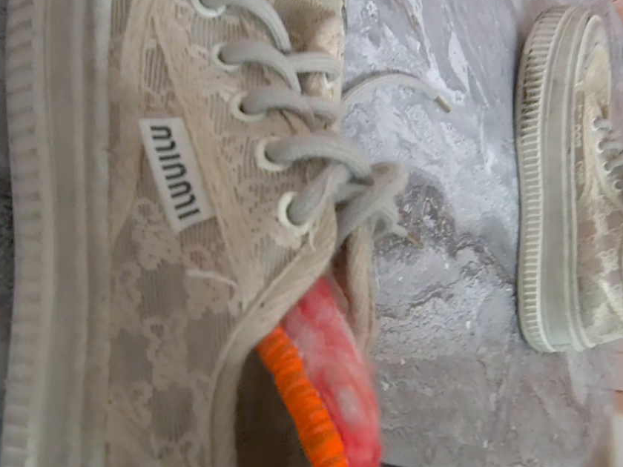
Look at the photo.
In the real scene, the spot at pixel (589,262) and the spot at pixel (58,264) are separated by 0.338 meters, point to point.
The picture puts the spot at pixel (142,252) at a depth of 0.120 meters.
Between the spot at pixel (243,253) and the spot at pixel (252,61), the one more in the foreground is the spot at pixel (243,253).
